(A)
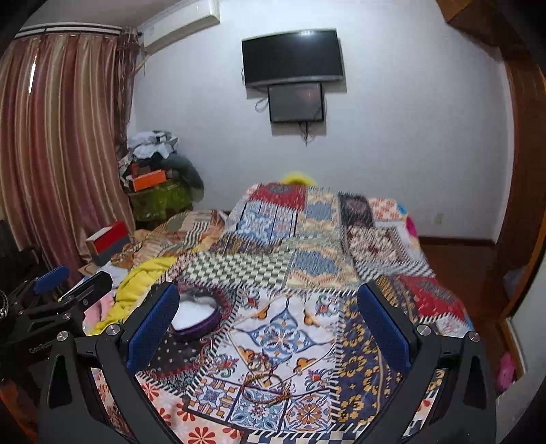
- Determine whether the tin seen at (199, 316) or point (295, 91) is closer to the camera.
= tin seen at (199, 316)
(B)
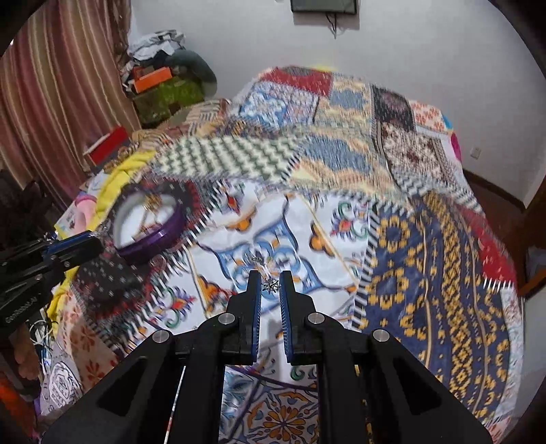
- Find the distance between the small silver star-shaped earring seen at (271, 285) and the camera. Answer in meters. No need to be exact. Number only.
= 0.20
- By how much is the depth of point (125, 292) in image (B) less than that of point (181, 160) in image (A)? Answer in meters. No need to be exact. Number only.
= 1.43
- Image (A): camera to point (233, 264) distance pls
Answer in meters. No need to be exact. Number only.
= 0.51
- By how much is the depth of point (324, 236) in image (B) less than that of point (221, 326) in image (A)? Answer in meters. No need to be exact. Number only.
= 0.13
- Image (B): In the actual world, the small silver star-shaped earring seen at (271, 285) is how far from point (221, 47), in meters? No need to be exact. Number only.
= 1.73
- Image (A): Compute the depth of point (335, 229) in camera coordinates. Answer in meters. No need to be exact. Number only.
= 0.75
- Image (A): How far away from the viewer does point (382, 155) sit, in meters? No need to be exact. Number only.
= 1.34
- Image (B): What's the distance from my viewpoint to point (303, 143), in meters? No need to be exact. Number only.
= 0.33
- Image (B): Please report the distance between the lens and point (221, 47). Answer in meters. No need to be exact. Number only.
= 1.15
